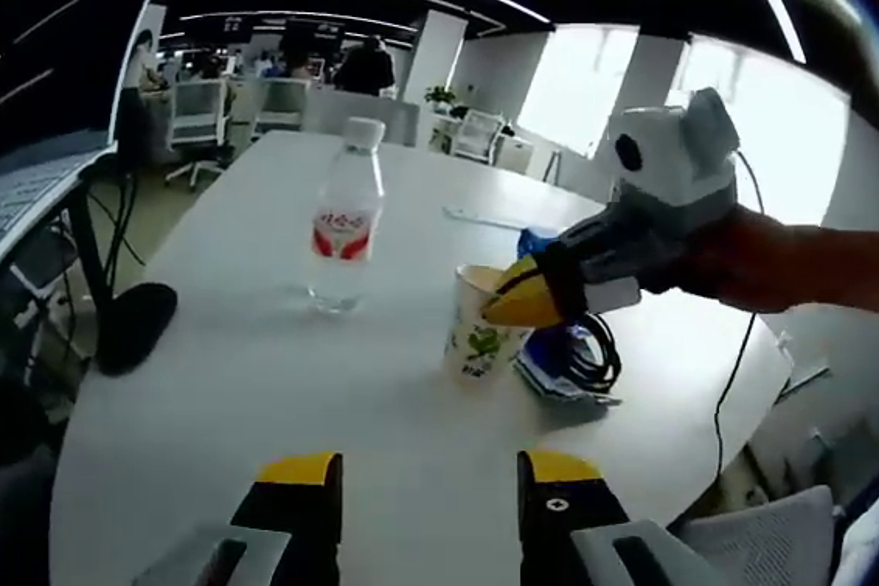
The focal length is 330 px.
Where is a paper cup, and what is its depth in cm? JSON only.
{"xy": [480, 348], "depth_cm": 22.7}
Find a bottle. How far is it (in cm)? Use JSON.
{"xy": [350, 205], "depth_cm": 23.4}
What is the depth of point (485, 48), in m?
4.600
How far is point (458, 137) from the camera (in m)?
3.088
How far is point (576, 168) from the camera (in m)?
1.526
